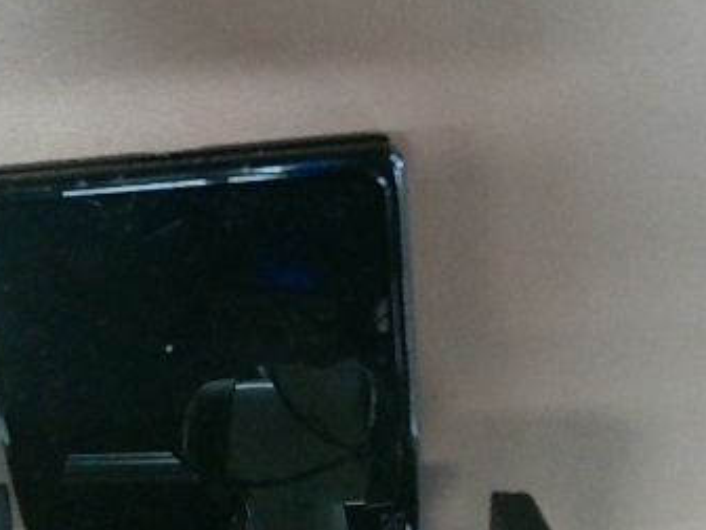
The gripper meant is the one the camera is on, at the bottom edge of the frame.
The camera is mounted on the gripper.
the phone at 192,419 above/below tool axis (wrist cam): Up: 0.029 m.
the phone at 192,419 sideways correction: Left: 0.009 m.
